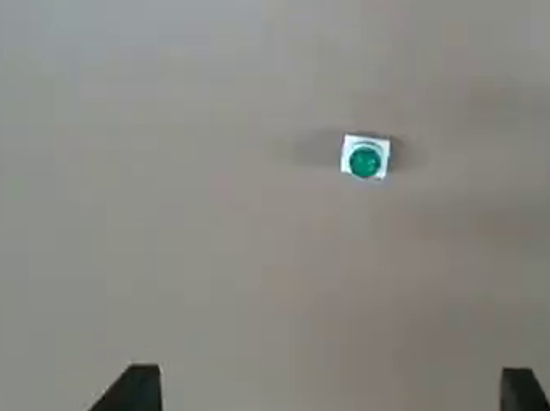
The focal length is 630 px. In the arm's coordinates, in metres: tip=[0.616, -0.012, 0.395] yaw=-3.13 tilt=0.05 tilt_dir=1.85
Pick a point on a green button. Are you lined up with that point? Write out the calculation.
Green button: pixel (366, 160)
Spot straight below the gripper: (357, 167)
Gap right in the image ≈ 0.007 m
Gap up in the image ≈ 0.005 m
Image right, in the arm's axes = (cos(yaw), sin(yaw)) = (cos(-3.13), sin(-3.13)) = (-1.000, -0.012)
Image up, in the arm's axes = (-sin(yaw), cos(yaw)) = (0.012, -1.000)
Move = gap right × image right + gap up × image up = 0.007 × (-1.000, -0.012) + 0.005 × (0.012, -1.000) = (-0.007, -0.005) m
Goal = tip + move = (0.616, -0.012) + (-0.007, -0.005) = (0.609, -0.017) m
Distance to move = √((-0.007)² + (-0.005)²) = 0.009 m
Lined up (within 0.02 m)? 0.009 < 0.02, so yes
